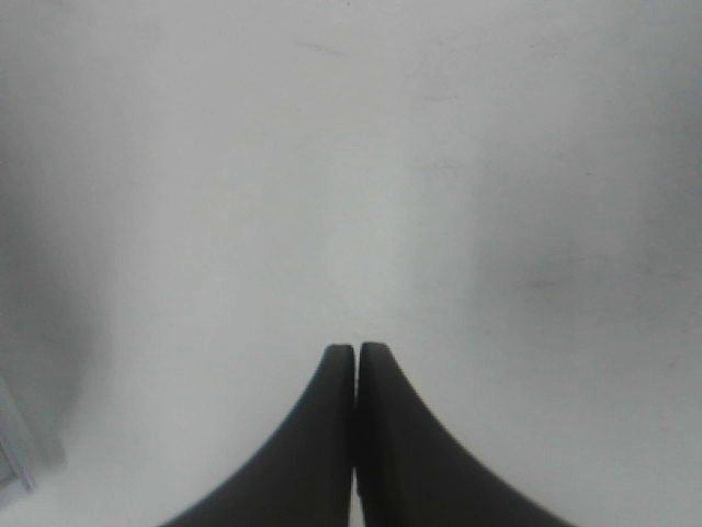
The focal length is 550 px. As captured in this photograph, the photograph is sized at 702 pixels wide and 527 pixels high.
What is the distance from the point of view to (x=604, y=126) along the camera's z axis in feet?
0.580

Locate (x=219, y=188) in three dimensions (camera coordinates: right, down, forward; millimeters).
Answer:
(-54, -22, 226)

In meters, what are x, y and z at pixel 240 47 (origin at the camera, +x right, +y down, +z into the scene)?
(-0.043, -0.077, 0.218)

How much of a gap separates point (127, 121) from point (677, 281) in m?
0.219

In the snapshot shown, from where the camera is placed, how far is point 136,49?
0.770ft

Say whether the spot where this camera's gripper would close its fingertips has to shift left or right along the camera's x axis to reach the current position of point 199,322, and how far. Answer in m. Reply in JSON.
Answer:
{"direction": "left", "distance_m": 0.065}

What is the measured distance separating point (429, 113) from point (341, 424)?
13.6 centimetres

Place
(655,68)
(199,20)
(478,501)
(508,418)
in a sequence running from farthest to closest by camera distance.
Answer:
1. (199,20)
2. (508,418)
3. (655,68)
4. (478,501)

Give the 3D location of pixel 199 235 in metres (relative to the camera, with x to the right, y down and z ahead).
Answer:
(-0.064, -0.003, 0.232)

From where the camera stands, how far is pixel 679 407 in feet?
0.589

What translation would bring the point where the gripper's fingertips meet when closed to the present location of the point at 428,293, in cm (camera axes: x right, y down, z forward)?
(2.8, -1.2, 8.1)

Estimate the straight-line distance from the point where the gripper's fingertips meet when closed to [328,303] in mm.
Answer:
95

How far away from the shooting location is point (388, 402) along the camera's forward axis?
0.301ft

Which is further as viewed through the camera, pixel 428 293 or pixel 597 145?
pixel 428 293

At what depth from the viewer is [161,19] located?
22.9 centimetres

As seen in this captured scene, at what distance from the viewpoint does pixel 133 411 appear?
0.821 feet

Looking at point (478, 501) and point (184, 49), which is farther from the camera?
point (184, 49)

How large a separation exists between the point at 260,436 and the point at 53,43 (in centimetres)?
19.7

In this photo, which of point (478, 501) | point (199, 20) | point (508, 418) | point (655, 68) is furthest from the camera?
point (199, 20)

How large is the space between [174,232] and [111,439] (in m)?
0.104

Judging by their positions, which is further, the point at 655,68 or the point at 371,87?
the point at 371,87

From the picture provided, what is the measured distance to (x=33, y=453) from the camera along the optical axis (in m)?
0.271

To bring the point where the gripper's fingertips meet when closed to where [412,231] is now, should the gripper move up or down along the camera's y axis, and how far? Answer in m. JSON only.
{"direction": "up", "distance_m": 0.035}

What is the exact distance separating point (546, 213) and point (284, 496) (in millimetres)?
147

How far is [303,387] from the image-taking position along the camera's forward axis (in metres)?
0.222

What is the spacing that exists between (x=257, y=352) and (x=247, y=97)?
104 mm

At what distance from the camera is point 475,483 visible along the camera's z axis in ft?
0.227
